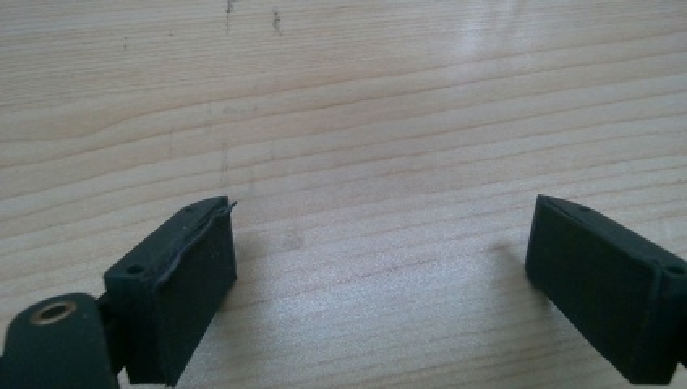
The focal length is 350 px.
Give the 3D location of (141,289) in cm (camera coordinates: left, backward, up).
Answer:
(3.3, -5.8, -1.6)

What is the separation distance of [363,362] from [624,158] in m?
0.114

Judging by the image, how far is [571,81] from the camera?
13.6 cm

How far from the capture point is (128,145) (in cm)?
12.9

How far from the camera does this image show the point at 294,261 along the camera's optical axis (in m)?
0.111

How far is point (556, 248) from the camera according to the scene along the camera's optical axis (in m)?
0.082

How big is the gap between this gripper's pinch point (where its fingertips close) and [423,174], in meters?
0.025

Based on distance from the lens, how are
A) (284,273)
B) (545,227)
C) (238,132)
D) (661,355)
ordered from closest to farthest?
1. (661,355)
2. (545,227)
3. (284,273)
4. (238,132)

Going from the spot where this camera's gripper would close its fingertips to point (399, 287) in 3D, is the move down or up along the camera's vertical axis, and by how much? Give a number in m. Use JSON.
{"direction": "down", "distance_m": 0.022}

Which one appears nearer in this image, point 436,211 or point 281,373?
point 281,373

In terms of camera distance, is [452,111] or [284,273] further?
[452,111]

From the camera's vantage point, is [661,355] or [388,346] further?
[388,346]

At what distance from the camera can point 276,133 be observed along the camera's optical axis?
0.424ft

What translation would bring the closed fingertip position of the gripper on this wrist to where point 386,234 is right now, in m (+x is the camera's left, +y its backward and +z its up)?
(-0.004, -0.002, -0.007)

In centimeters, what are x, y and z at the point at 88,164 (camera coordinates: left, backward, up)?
(9.1, -12.5, 1.1)

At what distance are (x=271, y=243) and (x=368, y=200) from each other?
0.116 feet

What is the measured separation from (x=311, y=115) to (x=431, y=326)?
0.274 feet

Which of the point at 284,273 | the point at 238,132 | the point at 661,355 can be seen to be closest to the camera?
the point at 661,355

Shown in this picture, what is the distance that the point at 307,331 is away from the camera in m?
0.102

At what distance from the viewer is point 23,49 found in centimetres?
14.9

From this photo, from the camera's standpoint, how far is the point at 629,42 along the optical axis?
0.473ft

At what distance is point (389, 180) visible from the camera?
12.3 cm

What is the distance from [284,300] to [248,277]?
0.013 metres

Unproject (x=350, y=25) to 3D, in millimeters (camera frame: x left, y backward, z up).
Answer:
(-4, -153, 74)

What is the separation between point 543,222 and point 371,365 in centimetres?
5.9

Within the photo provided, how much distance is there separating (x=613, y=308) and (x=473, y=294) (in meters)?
0.042

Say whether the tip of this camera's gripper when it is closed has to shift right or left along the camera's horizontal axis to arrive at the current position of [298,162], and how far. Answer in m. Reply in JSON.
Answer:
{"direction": "left", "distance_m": 0.026}
